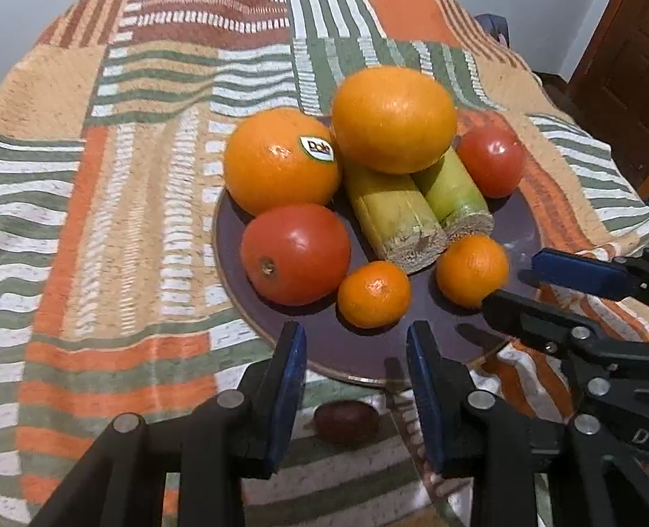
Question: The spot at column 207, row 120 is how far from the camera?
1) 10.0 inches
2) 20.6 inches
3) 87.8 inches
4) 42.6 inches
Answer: 1

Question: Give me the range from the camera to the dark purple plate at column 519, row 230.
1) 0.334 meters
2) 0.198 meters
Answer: 2

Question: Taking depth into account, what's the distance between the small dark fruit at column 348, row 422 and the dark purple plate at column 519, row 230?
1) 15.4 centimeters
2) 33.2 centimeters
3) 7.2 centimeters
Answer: 1

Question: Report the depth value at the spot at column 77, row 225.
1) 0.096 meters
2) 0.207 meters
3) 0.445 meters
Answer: 2

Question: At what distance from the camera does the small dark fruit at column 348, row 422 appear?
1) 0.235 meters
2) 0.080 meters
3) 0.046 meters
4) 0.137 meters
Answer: 4

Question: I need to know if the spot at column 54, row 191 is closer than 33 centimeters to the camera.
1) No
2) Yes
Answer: 2

